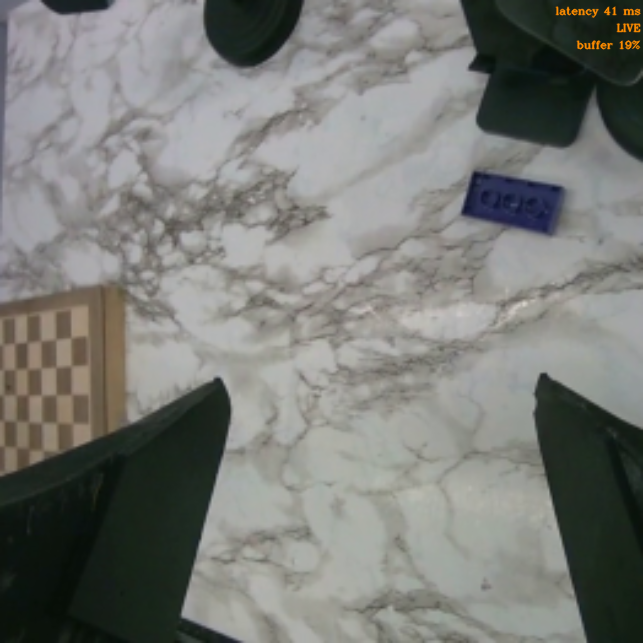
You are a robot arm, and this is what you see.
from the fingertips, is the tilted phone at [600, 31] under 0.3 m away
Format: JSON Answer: {"result": true}
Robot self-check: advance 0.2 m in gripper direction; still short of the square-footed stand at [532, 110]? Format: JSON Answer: {"result": true}
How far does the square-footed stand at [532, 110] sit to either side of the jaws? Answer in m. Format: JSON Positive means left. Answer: {"left_m": -0.095}
